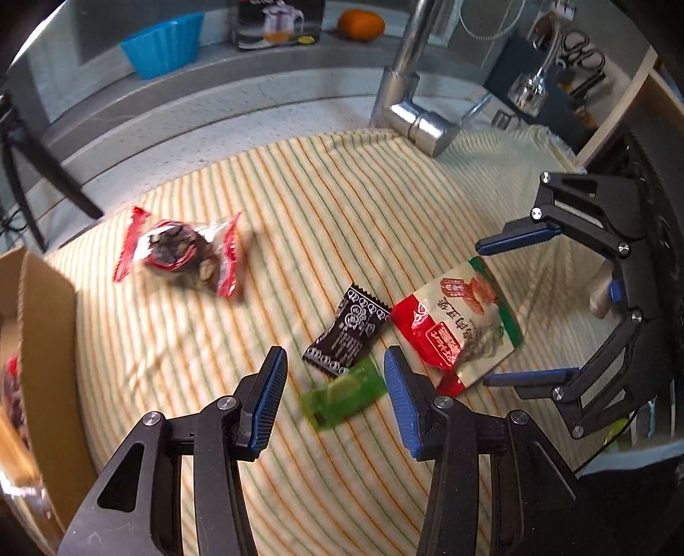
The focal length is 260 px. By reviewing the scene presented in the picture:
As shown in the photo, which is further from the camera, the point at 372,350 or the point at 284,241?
the point at 284,241

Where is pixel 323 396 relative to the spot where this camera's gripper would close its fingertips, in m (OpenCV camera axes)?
(-0.007, 0.026, 0.003)

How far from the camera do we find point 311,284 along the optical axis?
0.160 m

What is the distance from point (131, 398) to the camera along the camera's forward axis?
112 millimetres

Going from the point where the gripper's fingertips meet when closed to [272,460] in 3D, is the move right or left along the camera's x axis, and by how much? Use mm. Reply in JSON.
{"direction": "left", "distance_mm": 35}

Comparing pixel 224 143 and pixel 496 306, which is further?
pixel 224 143

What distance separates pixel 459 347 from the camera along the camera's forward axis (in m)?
0.145

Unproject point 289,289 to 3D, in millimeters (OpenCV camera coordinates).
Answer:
(-29, 3, 157)

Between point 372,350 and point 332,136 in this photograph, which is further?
point 332,136

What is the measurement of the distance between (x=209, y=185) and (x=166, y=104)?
0.563 ft

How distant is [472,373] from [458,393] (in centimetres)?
1.6

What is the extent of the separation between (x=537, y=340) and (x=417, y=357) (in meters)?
0.121

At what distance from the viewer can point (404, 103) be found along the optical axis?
8.24 inches

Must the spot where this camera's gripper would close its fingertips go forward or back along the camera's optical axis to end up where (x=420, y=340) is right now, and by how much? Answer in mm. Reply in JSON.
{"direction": "forward", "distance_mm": 22}

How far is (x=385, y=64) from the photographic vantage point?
11.77 inches

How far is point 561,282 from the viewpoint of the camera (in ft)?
0.663

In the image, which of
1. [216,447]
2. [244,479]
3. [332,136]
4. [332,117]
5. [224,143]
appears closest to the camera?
[216,447]

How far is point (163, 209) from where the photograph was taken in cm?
17.0

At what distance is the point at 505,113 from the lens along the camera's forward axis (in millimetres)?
302

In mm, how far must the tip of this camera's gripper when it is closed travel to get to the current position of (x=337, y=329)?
15

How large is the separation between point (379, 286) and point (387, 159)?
0.130 metres

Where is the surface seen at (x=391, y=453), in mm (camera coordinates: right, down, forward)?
(31, 98, 127)

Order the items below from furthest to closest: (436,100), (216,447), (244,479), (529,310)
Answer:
(436,100)
(529,310)
(244,479)
(216,447)

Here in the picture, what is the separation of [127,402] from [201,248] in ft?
0.360

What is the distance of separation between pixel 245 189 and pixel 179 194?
59mm

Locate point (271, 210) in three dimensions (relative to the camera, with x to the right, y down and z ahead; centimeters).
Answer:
(-4.7, -5.3, 17.8)

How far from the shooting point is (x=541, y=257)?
8.15 inches
